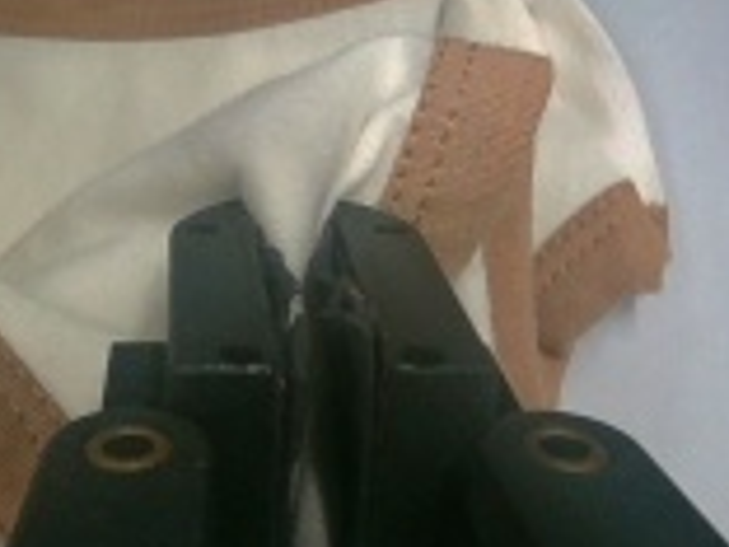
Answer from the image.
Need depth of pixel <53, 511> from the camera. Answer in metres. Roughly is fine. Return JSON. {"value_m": 0.06}
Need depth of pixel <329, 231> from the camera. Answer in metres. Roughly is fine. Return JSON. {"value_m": 0.11}
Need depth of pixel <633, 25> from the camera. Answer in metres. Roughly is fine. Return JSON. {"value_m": 0.17}
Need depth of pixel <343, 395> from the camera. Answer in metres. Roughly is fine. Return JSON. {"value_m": 0.09}
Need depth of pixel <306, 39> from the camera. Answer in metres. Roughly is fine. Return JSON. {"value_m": 0.17}
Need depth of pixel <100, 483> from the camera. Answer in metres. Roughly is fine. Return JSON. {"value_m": 0.07}
